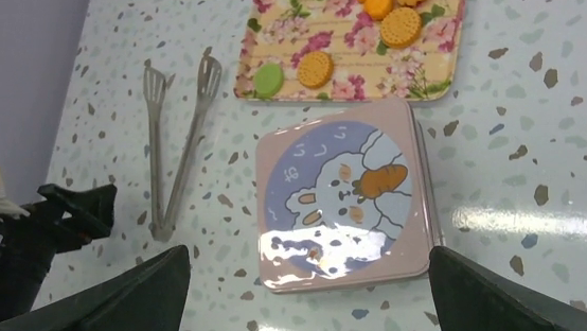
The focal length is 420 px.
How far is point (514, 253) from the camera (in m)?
0.397
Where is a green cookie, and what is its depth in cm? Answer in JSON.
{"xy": [269, 77], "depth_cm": 55.6}
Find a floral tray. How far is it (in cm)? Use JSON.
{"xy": [307, 10], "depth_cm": 55.6}
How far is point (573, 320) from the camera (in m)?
0.080
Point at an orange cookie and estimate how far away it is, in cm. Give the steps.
Location: (402, 25)
Opposite edges: (380, 28), (421, 28)
Apparent size = 421 - 380 = 41 px
Physical size ≈ 4.7 cm
Depth = focal length * physical size / apparent size = 420 * 4.7 / 41 = 48.1 cm
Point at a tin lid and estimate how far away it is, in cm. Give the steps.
Location: (344, 221)
Opposite edges: (258, 211), (429, 183)
Apparent size = sqrt((429 - 258)^2 + (211 - 183)^2) = 173 px
Physical size ≈ 18.3 cm
Depth = focal length * physical size / apparent size = 420 * 18.3 / 173 = 44.4 cm
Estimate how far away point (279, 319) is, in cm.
49.5
